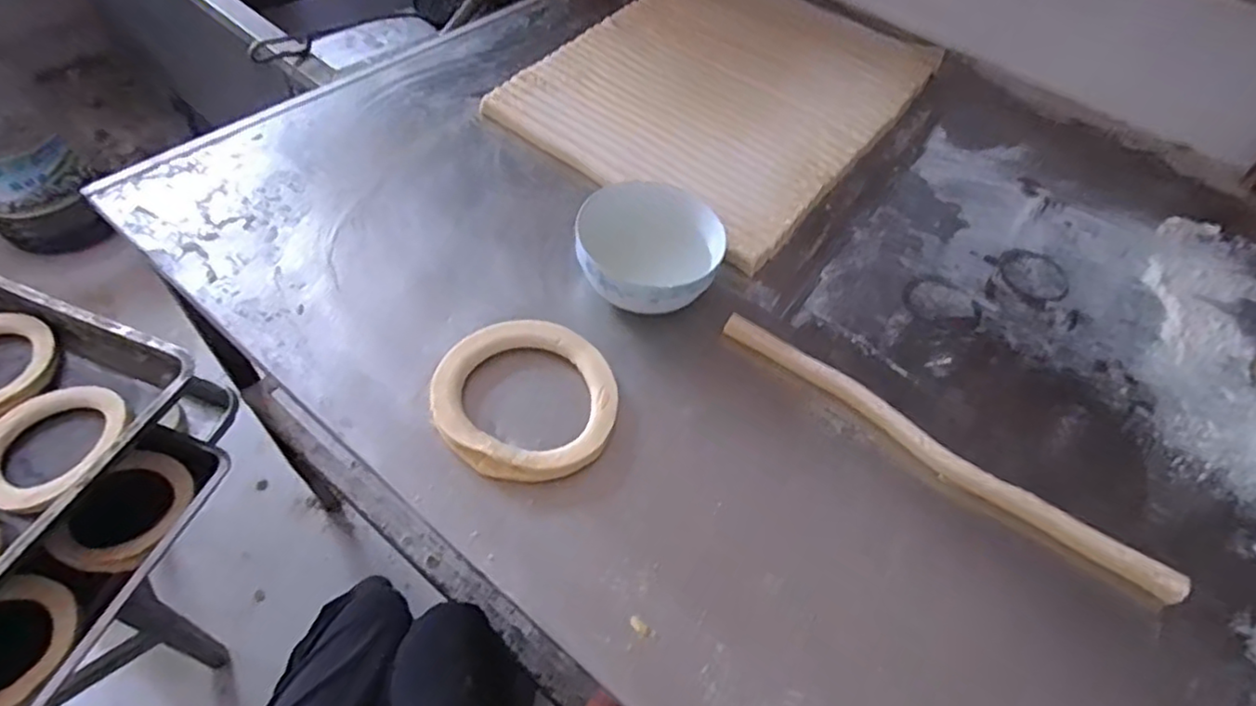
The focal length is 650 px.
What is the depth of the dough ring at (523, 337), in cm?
57.9
